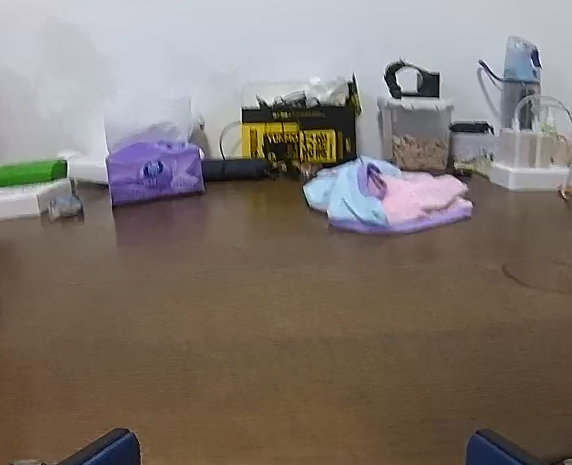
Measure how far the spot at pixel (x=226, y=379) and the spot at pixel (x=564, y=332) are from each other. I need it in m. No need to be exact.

0.22

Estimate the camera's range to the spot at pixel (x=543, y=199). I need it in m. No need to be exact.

0.63

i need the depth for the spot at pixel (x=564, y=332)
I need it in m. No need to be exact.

0.29

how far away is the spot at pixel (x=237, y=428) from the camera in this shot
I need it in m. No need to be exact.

0.22

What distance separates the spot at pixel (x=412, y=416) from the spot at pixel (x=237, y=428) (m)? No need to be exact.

0.08

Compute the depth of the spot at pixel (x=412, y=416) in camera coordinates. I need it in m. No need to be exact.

0.22

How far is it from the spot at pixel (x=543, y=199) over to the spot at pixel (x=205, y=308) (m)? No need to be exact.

0.51

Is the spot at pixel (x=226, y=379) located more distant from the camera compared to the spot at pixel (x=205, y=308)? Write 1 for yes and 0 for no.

0

